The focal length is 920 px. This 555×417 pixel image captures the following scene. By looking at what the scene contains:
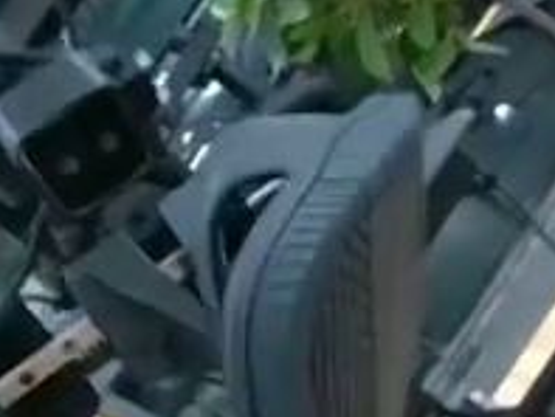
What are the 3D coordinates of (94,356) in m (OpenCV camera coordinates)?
(-0.072, 0.059, 0.363)

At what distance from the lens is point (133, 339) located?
1.195ft

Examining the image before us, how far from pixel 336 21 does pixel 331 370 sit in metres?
0.40

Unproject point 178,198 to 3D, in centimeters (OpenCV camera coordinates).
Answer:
(-3.8, -0.3, 36.1)

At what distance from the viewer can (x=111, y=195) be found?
0.37 meters

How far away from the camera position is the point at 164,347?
363 mm

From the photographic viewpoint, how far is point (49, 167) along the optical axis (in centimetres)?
35.8

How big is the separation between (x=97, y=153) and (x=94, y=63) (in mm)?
44

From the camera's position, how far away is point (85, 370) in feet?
1.19

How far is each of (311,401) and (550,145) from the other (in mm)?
4477

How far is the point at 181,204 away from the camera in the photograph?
359 mm

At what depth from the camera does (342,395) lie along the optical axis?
0.23 metres

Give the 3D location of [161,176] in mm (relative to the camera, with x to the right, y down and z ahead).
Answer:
(-46, -12, 377)

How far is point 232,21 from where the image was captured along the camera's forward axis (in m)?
0.62

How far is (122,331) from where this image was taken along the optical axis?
36.3 centimetres

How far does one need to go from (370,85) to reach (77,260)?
296mm
